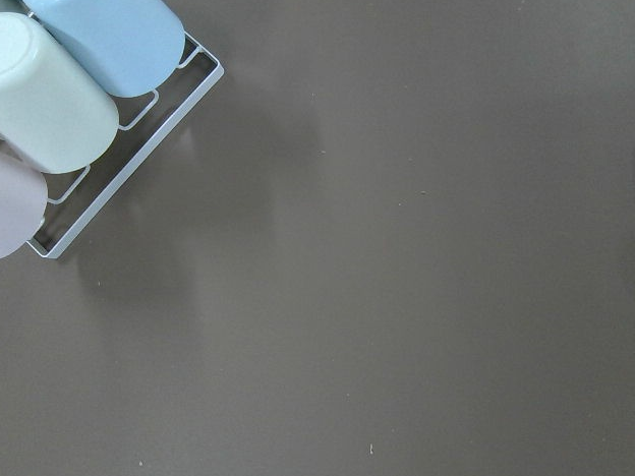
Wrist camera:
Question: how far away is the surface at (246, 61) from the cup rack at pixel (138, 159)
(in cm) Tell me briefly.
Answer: It comes to 12.7 cm.

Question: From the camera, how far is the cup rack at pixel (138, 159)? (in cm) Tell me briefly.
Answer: Close to 40.9 cm.

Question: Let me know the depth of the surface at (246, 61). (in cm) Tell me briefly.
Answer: 41.7 cm, roughly.

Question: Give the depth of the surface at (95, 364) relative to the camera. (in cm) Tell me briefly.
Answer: The camera is 39.5 cm from the surface at (95, 364).

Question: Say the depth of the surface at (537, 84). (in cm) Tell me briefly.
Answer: About 38.8 cm from the camera.

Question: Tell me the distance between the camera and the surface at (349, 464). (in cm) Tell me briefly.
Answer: Approximately 36.4 cm.

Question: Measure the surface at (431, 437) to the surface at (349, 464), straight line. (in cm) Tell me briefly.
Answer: They're about 6.7 cm apart.

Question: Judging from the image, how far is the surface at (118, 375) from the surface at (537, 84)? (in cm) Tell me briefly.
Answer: They're about 42.0 cm apart.

